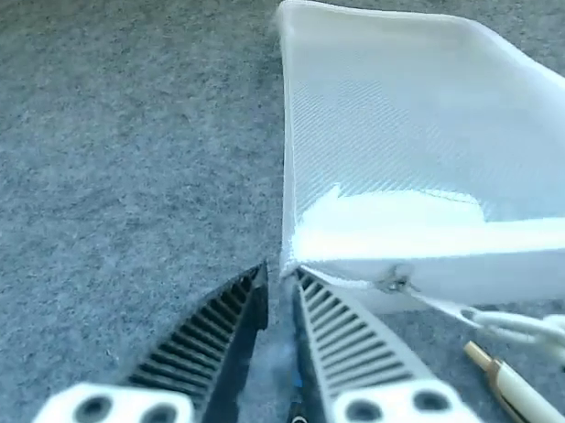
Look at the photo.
**Could you estimate how far the spot at pixel 377,124 is from the camera? Measure in millimetres. Digits only.**
222

**Check whether the distance from the camera to the cream pen at 517,398 exceeds 300 mm. Reply YES or NO.**
NO

**The spot at pixel 186,324 — depth? Measure in millimetres. Digits only.**
102

**In terms of distance from the camera, by what margin does the spot at pixel 173,20 exceed the spot at pixel 85,105? Measure in millimetres. Digits only.**
44

